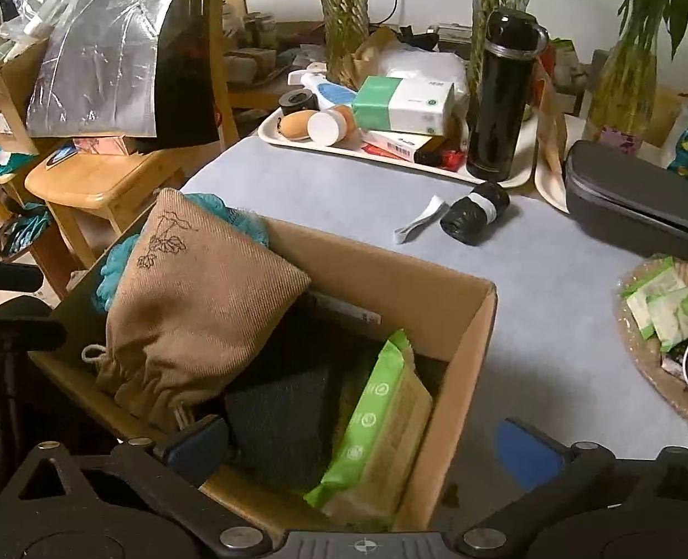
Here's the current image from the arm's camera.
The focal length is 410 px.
Pixel (516, 129) is at a depth of 47.8 centimeters.
The distance between the lens and pixel (413, 424) is 22.8 centimeters.
Of pixel (434, 504) and pixel (242, 57), the one with the larger depth is pixel (242, 57).
The offset in depth of pixel (535, 193) relative to pixel (457, 413) is 33.7 centimeters.
The range from the camera to pixel (533, 188) is 52.4 centimeters.
The distance separating pixel (535, 193) and pixel (533, 188) is roughly 1.1 centimeters.
